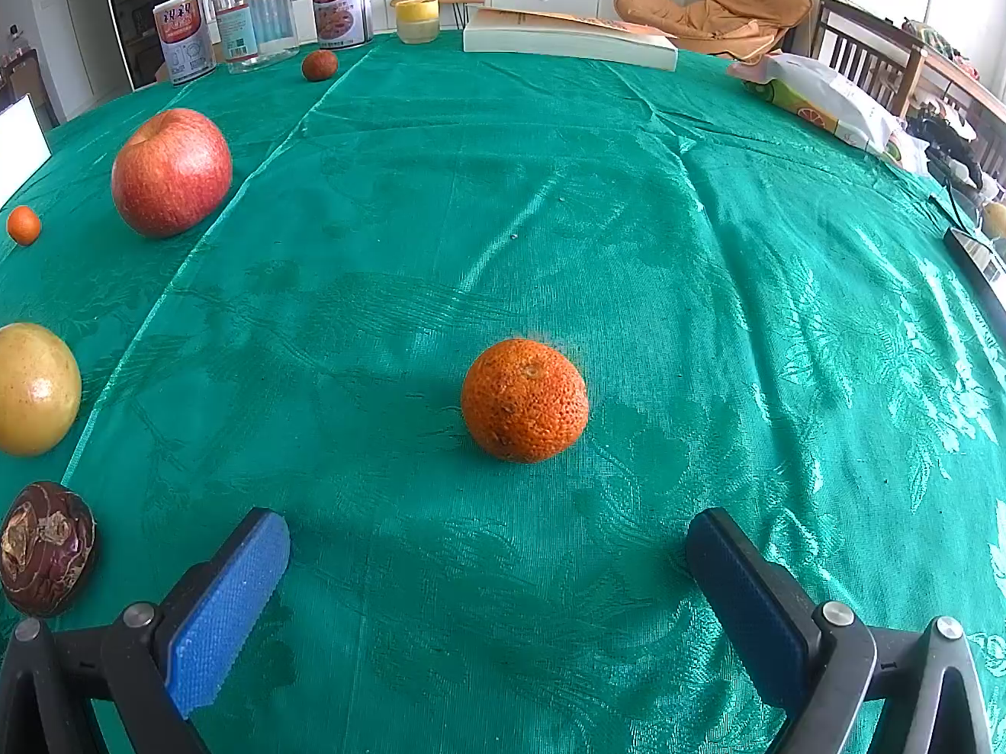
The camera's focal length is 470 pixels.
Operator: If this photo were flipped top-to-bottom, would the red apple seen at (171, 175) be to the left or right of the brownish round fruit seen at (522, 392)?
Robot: left
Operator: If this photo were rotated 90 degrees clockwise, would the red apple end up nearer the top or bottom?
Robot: top
